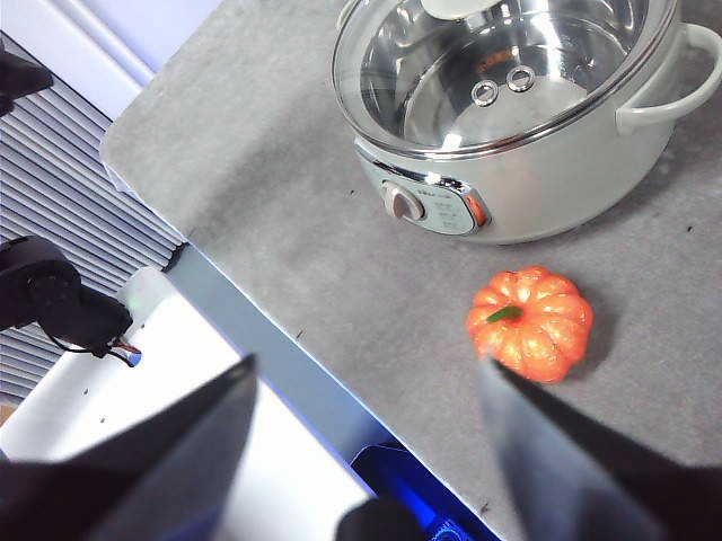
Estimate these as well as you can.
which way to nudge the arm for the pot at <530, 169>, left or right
Right
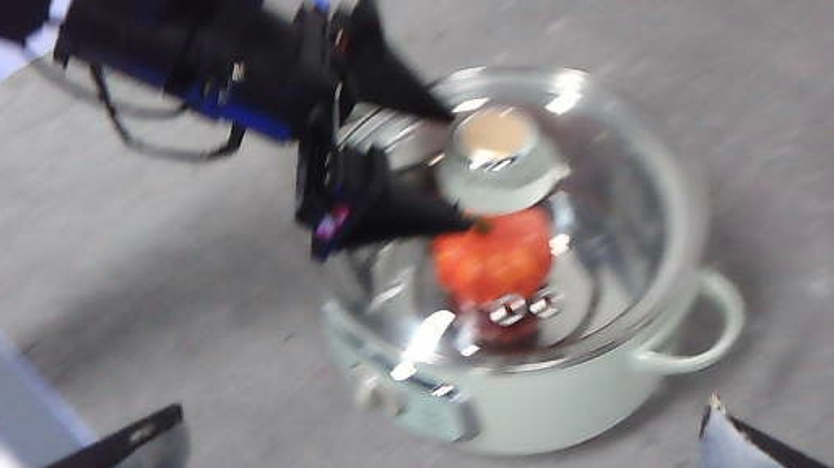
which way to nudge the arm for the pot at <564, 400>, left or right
Right
